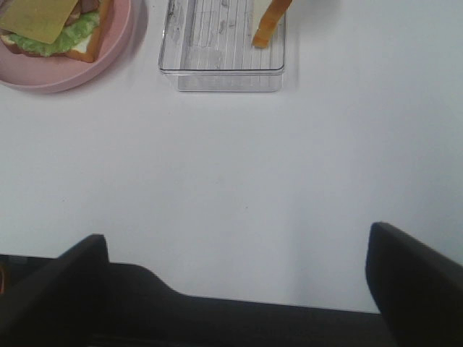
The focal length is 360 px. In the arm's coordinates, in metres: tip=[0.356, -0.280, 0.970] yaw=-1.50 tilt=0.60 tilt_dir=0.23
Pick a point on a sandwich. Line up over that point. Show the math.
Sandwich: pixel (39, 28)
Spot straight below the gripper: (251, 248)
Gap right in the image ~ -0.242 m
Gap up in the image ~ 0.246 m
Image right, in the arm's axes = (cos(yaw), sin(yaw)) = (cos(-1.50), sin(-1.50)) = (0.071, -0.997)
Image up, in the arm's axes = (-sin(yaw), cos(yaw)) = (0.997, 0.071)
Move = gap right * image right + gap up * image up = -0.242 * (0.071, -0.997) + 0.246 * (0.997, 0.071) = (0.228, 0.259) m
New position = tip + move = (0.356, -0.280) + (0.228, 0.259) = (0.584, -0.021) m
Distance to move = sqrt(0.228**2 + 0.259**2) = 0.345 m
Lined up to begin with (within 0.02 m)? 0.345 >= 0.02, so no
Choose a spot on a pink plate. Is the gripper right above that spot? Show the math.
Pink plate: pixel (55, 74)
Spot straight below the gripper: (251, 248)
Gap right in the image ~ -0.232 m
Gap up in the image ~ 0.201 m
Image right, in the arm's axes = (cos(yaw), sin(yaw)) = (cos(-1.50), sin(-1.50)) = (0.071, -0.997)
Image up, in the arm's axes = (-sin(yaw), cos(yaw)) = (0.997, 0.071)
Move = gap right * image right + gap up * image up = -0.232 * (0.071, -0.997) + 0.201 * (0.997, 0.071) = (0.184, 0.246) m
New position = tip + move = (0.356, -0.280) + (0.184, 0.246) = (0.540, -0.034) m
Distance to move = sqrt(0.184**2 + 0.246**2) = 0.307 m
Lined up (within 0.02 m)? 0.307 >= 0.02, so no
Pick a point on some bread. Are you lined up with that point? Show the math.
Bread: pixel (85, 50)
Spot straight below the gripper: (251, 248)
Gap right in the image ~ -0.189 m
Gap up in the image ~ 0.220 m
Image right, in the arm's axes = (cos(yaw), sin(yaw)) = (cos(-1.50), sin(-1.50)) = (0.071, -0.997)
Image up, in the arm's axes = (-sin(yaw), cos(yaw)) = (0.997, 0.071)
Move = gap right * image right + gap up * image up = -0.189 * (0.071, -0.997) + 0.220 * (0.997, 0.071) = (0.206, 0.204) m
New position = tip + move = (0.356, -0.280) + (0.206, 0.204) = (0.562, -0.076) m
Distance to move = sqrt(0.206**2 + 0.204**2) = 0.290 m
Lined up (within 0.02 m)? 0.290 >= 0.02, so no
